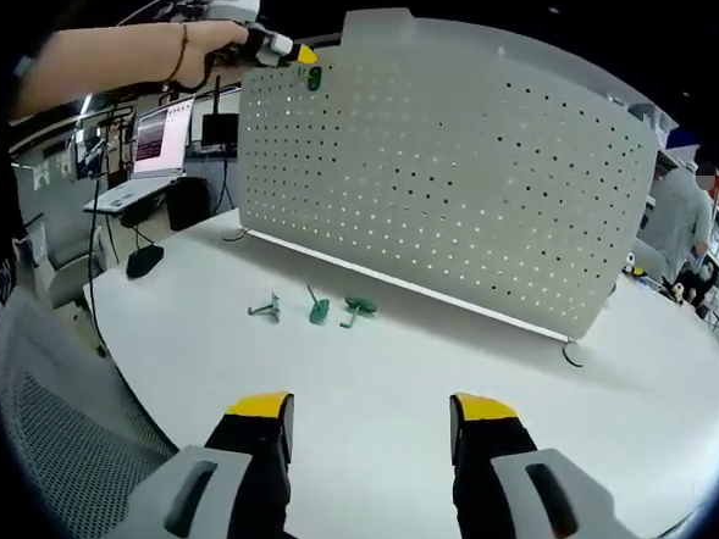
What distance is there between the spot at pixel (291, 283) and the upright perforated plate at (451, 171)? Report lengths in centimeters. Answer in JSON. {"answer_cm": 28.7}
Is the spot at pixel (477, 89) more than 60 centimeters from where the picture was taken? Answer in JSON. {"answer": false}
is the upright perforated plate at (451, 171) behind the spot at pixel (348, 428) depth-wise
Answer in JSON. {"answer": true}
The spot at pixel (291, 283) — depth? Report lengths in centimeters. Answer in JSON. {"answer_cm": 39.5}
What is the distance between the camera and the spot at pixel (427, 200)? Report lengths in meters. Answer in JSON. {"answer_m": 0.341}
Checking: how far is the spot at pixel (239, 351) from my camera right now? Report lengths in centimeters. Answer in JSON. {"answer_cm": 26.7}
